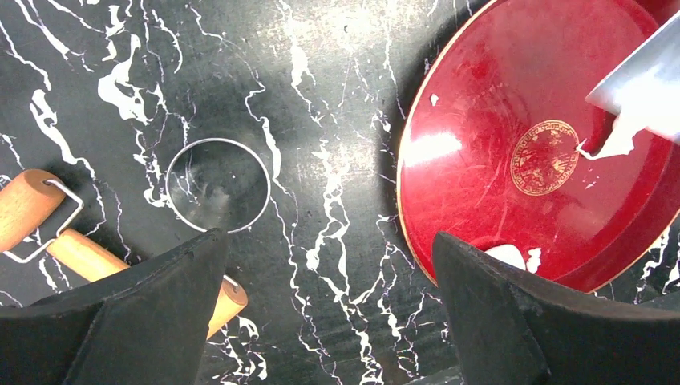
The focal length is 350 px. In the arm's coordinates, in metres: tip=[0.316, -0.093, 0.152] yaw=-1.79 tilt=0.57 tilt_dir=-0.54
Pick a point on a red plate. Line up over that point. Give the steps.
Red plate: at (481, 160)
Where the gripper would land: (296, 162)
Error right in the picture ≈ 0.161 m
Error up in the picture ≈ -0.004 m
Picture right, in the arm's axes = (cos(yaw), sin(yaw)) = (cos(-1.79), sin(-1.79)) = (-0.217, -0.976)
Picture up, in the arm's axes = (-sin(yaw), cos(yaw)) = (0.976, -0.217)
Move = error right * picture right + error up * picture up = 0.161 * (-0.217, -0.976) + (-0.004) * (0.976, -0.217) = (-0.039, -0.156) m
Target = tip + move = (0.316, -0.093) + (-0.039, -0.156) = (0.277, -0.249) m
Length of the move = sqrt((-0.039)^2 + (-0.156)^2) = 0.161 m
Lined up before moving (within 0.02 m)? 0.161 >= 0.02, so no
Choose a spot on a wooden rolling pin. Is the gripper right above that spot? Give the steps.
Wooden rolling pin: at (88, 257)
Where the gripper would land: (296, 162)
Error right in the picture ≈ -0.155 m
Error up in the picture ≈ -0.058 m
Picture right, in the arm's axes = (cos(yaw), sin(yaw)) = (cos(-1.79), sin(-1.79)) = (-0.217, -0.976)
Picture up, in the arm's axes = (-sin(yaw), cos(yaw)) = (0.976, -0.217)
Move = error right * picture right + error up * picture up = -0.155 * (-0.217, -0.976) + (-0.058) * (0.976, -0.217) = (-0.023, 0.164) m
Target = tip + move = (0.316, -0.093) + (-0.023, 0.164) = (0.293, 0.071) m
Length of the move = sqrt((-0.023)^2 + 0.164^2) = 0.166 m
Lined up (within 0.02 m)? 0.166 >= 0.02, so no
